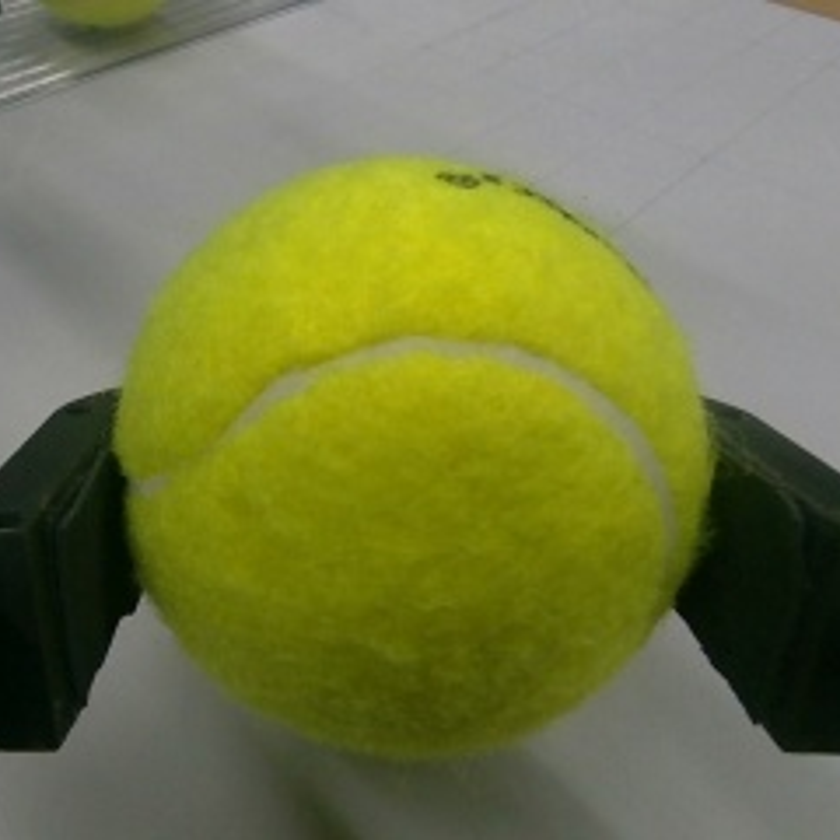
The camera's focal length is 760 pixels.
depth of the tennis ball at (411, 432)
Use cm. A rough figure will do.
Approximately 5 cm.
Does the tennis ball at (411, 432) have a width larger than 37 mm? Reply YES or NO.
YES.
